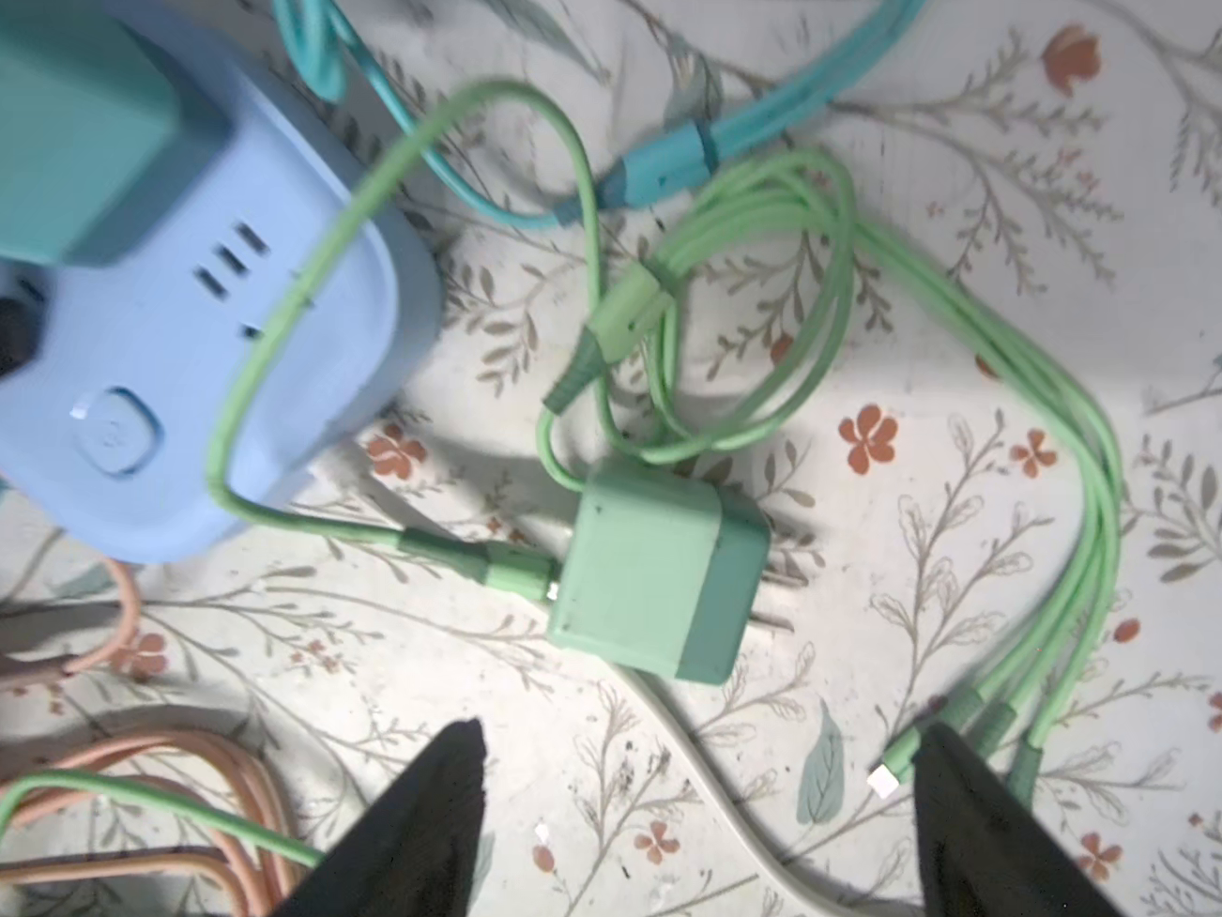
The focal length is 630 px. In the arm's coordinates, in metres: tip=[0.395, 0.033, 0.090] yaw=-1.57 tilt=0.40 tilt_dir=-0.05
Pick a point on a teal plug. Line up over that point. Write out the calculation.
Teal plug: pixel (668, 554)
Spot straight below the gripper: (692, 611)
Offset right in the picture ≈ -0.006 m
Offset up in the picture ≈ 0.013 m
Picture right, in the arm's axes = (cos(yaw), sin(yaw)) = (cos(-1.57), sin(-1.57)) = (0.001, -1.000)
Picture up, in the arm's axes = (-sin(yaw), cos(yaw)) = (1.000, 0.001)
Move = offset right * picture right + offset up * picture up = -0.006 * (0.001, -1.000) + 0.013 * (1.000, 0.001) = (0.013, 0.006) m
Target = tip + move = (0.395, 0.033) + (0.013, 0.006) = (0.408, 0.039) m
Distance to move = sqrt(0.013^2 + 0.006^2) = 0.014 m
Lined up before the move (within 0.02 m)? 0.014 < 0.02, so yes
